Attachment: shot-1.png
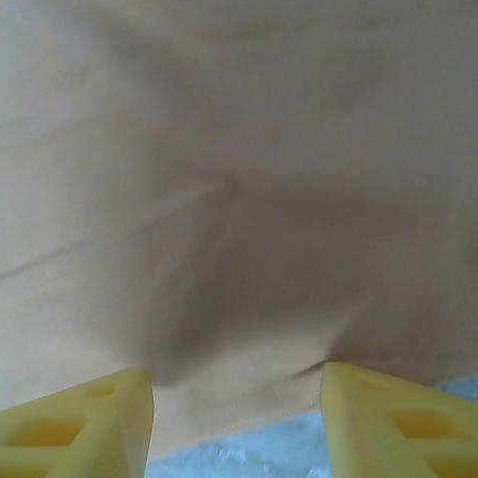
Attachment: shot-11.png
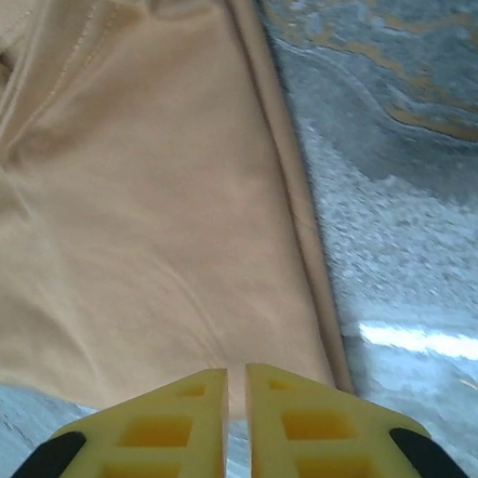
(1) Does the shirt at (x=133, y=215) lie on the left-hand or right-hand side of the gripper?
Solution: I'm going with left.
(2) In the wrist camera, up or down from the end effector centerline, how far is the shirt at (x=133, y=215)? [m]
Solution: Target offset 0.007 m up.
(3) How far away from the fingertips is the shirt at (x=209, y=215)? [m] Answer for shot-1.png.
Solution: Around 0.038 m, I'd say.
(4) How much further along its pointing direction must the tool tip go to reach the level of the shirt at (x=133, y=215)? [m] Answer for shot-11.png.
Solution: Something like 0.077 m.
